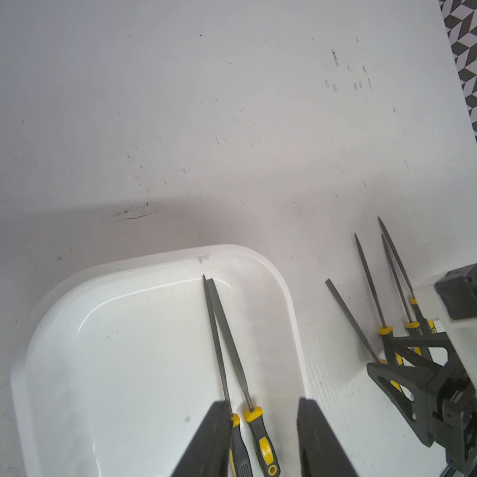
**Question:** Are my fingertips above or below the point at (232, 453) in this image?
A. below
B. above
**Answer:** B

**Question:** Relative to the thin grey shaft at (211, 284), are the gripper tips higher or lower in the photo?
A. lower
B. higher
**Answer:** A

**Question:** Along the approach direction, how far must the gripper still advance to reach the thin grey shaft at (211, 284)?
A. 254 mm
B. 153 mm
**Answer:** B

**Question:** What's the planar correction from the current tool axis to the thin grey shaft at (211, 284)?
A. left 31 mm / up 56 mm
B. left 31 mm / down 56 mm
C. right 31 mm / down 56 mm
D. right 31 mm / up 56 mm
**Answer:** B

